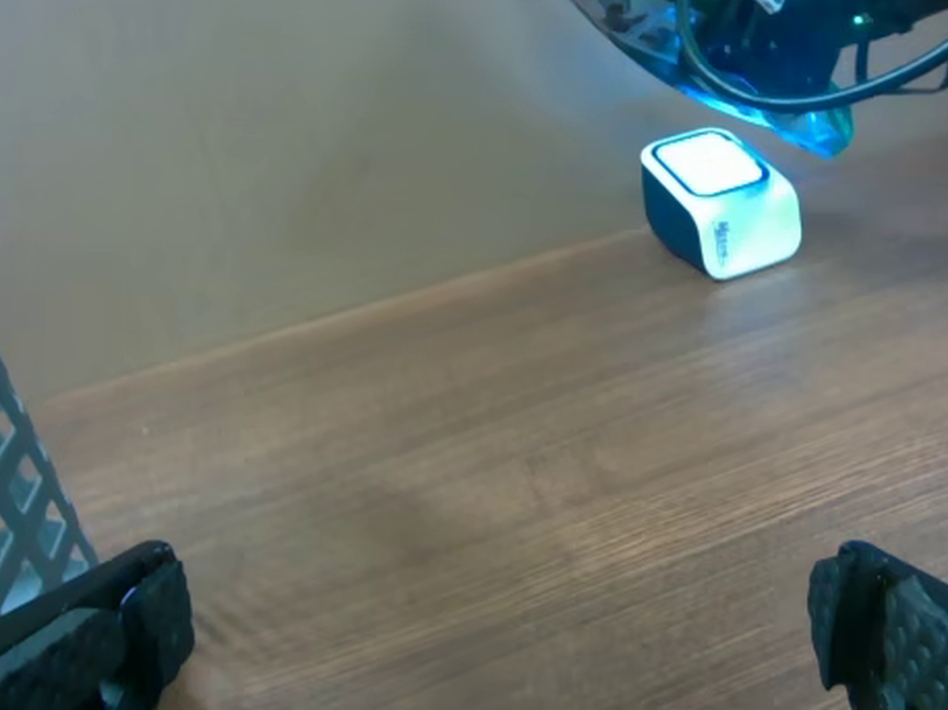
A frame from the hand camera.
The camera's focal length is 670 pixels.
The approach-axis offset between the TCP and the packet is 14 inches.
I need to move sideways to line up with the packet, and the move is 4 inches to the right.
